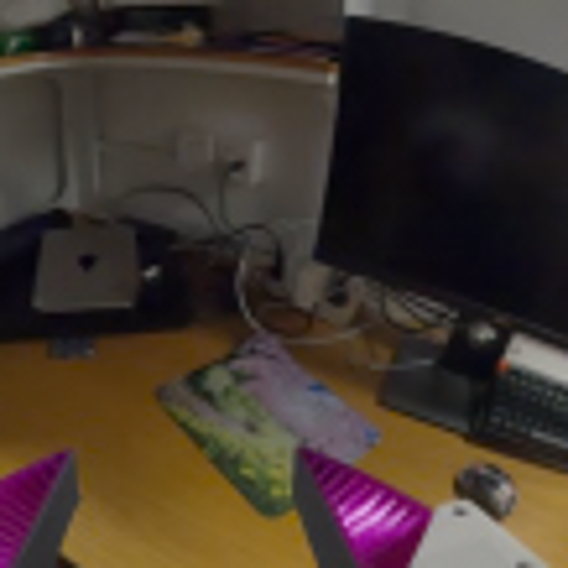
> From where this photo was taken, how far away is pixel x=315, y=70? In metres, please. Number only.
0.513
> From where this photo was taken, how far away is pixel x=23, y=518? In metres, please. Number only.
0.096
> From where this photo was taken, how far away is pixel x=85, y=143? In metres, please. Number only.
0.976
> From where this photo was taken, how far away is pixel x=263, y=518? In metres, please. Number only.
0.483
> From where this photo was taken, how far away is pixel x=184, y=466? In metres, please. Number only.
0.528
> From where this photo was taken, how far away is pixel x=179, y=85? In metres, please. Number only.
0.865
